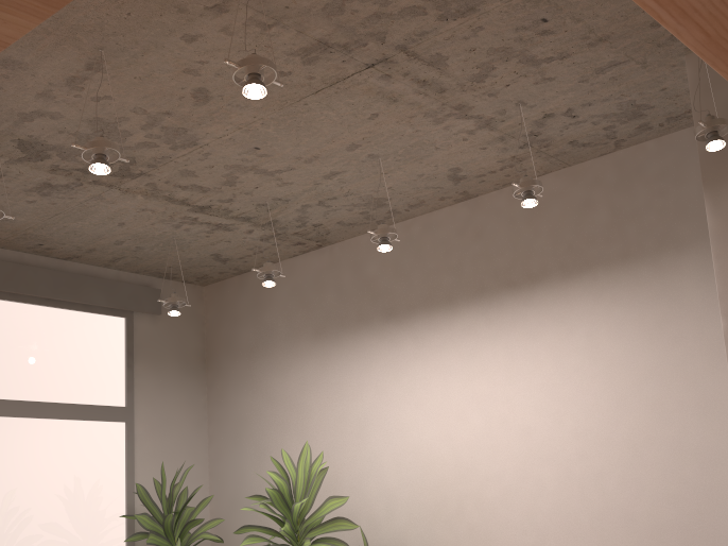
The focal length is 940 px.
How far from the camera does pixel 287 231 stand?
569 cm

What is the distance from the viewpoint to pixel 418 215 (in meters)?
5.52

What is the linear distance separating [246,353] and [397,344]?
1.34 meters

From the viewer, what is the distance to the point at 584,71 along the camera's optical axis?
3.87 m

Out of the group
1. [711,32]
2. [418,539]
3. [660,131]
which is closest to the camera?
[711,32]

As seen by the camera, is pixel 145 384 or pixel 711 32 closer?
pixel 711 32

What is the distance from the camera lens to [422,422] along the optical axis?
17.3 feet

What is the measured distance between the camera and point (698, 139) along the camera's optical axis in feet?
11.6

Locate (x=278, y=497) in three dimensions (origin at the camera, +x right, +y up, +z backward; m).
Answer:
(-0.44, -1.15, -4.77)

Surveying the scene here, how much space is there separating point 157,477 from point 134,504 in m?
0.25

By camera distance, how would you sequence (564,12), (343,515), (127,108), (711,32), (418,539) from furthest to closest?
(343,515) → (418,539) → (127,108) → (564,12) → (711,32)

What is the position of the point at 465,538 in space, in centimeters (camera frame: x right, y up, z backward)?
(54, -142, -495)

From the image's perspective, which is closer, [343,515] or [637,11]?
[637,11]

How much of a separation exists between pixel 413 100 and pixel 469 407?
182 centimetres

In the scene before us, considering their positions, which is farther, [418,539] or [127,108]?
[418,539]

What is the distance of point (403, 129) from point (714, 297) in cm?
163

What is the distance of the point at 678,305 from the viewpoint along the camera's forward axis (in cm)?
435

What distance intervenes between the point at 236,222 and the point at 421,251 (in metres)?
1.09

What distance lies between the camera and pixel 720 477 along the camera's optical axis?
13.4ft

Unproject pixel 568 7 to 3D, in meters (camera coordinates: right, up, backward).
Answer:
(0.74, 0.95, -3.39)

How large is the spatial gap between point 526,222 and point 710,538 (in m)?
1.87

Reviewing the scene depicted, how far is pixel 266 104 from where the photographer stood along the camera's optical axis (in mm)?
4035

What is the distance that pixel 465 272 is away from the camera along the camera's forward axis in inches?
206
